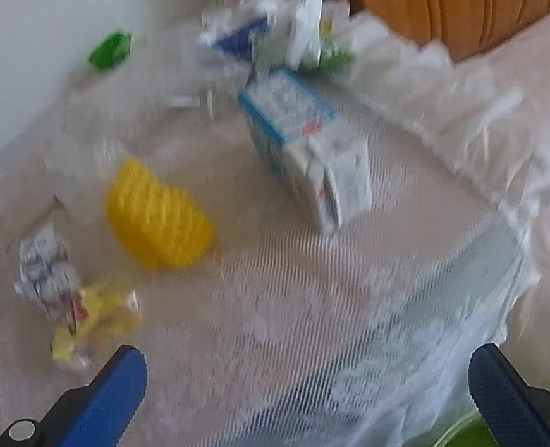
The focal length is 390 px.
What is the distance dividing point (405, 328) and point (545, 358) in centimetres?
39.6

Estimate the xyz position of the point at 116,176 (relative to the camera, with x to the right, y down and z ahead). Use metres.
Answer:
(-0.106, -0.032, 0.244)

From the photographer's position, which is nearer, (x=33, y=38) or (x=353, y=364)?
(x=353, y=364)

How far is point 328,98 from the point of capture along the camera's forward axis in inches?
13.01

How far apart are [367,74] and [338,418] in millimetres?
280

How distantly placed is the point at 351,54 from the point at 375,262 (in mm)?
217

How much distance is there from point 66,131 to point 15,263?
0.551 feet

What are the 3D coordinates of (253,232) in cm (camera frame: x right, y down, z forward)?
(-1.5, 0.6, 27.4)

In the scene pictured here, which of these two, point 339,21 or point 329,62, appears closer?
point 329,62

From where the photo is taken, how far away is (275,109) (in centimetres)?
24.4

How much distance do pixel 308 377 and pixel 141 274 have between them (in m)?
0.150

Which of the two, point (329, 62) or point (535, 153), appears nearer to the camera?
point (535, 153)

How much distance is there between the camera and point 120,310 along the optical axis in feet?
0.817

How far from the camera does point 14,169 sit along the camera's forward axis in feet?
1.542

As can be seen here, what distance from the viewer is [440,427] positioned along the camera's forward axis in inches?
16.40

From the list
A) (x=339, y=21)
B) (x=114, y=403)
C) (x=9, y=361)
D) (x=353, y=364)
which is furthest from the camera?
(x=339, y=21)

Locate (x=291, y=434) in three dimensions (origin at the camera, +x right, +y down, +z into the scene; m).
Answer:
(0.008, 0.128, 0.213)

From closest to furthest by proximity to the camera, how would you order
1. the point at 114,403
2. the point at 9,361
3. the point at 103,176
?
the point at 114,403
the point at 103,176
the point at 9,361

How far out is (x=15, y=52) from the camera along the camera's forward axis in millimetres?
474

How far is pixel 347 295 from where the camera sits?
0.745 feet

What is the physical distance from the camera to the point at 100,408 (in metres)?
0.084

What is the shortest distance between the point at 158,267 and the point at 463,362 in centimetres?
27.1

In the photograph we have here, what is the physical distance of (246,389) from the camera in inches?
8.39
